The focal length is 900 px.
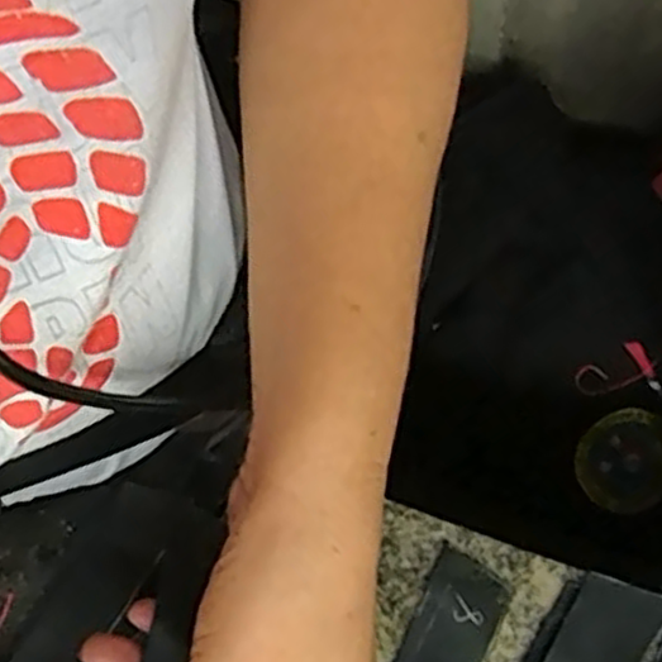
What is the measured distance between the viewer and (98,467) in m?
0.354

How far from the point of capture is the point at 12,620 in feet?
1.130

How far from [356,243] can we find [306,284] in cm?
2.1

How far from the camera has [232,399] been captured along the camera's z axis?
0.363m

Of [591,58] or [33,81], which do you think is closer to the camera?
[33,81]

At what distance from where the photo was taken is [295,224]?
293mm

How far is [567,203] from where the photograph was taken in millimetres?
594

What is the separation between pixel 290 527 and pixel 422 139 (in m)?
0.129

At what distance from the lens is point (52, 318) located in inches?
10.38

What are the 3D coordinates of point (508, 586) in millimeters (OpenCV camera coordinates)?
(66, 95, 324)

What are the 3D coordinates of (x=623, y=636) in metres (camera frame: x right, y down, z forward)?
(0.106, 0.111, 0.313)

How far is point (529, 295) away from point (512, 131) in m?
0.119

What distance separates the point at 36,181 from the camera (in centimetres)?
23.4

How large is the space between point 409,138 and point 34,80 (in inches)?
4.72

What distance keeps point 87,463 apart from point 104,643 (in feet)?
0.259

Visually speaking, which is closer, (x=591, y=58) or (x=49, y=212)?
(x=49, y=212)

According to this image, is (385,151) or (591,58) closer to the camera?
(385,151)

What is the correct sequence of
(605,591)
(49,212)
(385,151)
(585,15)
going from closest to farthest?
(49,212) → (385,151) → (605,591) → (585,15)

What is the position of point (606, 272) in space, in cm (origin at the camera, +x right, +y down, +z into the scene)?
(17.8, -3.7, 57.8)

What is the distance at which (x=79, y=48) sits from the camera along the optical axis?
212 mm

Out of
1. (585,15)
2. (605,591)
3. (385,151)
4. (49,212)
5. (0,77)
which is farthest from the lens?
(585,15)

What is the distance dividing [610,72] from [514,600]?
0.580 meters

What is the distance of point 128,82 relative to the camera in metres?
0.228
